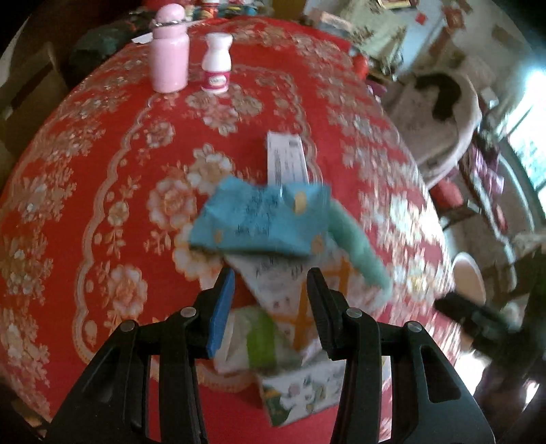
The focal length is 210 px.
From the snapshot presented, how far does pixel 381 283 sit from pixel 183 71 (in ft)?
1.37

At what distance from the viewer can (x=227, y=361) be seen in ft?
0.45

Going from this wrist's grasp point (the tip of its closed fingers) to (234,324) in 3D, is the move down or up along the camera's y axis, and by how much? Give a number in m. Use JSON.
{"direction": "down", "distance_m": 0.046}

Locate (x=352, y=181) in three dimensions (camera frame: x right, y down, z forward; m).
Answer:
(0.117, -0.059, 0.282)

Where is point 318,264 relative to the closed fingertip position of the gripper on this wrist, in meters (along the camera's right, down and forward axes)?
(0.041, -0.001, 0.041)

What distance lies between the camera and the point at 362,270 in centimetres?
15.9

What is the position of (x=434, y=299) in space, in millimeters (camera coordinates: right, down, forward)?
(245, 114, 229)

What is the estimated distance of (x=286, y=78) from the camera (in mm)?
395

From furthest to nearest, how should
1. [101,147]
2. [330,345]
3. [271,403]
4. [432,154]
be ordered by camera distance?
[432,154] > [101,147] > [271,403] > [330,345]

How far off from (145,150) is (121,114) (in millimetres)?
120

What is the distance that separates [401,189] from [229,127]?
0.30 m

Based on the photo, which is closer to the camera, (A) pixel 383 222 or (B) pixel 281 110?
(A) pixel 383 222

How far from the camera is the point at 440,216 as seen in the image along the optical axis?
3.784 feet

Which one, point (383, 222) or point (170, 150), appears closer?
point (170, 150)

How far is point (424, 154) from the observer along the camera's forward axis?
2.172ft

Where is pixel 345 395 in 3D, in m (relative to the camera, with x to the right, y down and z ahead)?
(0.022, 0.050, 0.043)

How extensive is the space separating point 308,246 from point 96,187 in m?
0.25

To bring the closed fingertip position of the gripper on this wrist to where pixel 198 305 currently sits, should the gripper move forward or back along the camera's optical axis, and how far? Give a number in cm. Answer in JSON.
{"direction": "back", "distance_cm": 4.7}

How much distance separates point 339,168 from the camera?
0.943 feet

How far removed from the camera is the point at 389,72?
2034mm

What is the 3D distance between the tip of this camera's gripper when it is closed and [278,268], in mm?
48

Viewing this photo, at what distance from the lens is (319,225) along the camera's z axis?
0.587ft

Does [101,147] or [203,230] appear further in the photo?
[101,147]

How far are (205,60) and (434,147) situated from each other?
0.83m

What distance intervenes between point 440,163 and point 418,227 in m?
0.60

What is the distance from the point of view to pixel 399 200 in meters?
0.29

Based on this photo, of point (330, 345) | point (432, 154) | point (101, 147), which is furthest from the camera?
point (432, 154)
